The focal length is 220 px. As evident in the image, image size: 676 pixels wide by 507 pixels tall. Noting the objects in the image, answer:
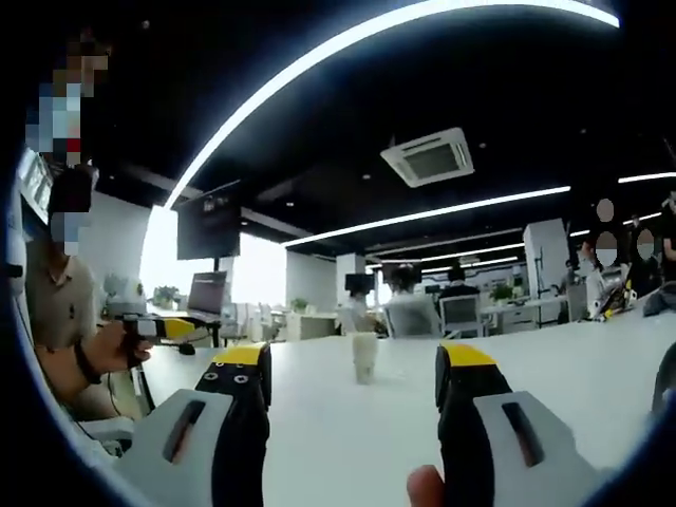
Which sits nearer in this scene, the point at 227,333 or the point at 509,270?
the point at 227,333

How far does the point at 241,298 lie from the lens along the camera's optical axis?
4.875 metres

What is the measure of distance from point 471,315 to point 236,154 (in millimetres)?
3584

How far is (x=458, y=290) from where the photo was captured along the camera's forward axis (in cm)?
224.7

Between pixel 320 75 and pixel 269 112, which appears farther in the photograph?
pixel 269 112

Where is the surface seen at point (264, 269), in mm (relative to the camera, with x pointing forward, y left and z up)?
(5604, 2255, -650)

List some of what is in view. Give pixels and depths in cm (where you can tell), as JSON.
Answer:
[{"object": "cup", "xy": [365, 356], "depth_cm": 52.9}, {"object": "monitor", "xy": [207, 230], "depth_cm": 97.5}, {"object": "table", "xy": [349, 444]}]

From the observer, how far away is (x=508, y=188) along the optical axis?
3055 millimetres

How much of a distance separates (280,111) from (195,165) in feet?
4.411

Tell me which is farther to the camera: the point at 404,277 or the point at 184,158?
the point at 184,158

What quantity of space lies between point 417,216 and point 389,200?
705 millimetres

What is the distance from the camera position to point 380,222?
15.044 feet

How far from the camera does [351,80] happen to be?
66.47 inches

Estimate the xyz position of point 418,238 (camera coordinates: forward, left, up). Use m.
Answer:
(5.942, -1.881, 0.195)

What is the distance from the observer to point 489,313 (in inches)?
87.41

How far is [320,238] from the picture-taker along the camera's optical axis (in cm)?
538.0

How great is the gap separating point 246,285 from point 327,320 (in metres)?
2.293

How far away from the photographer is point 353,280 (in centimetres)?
433.1
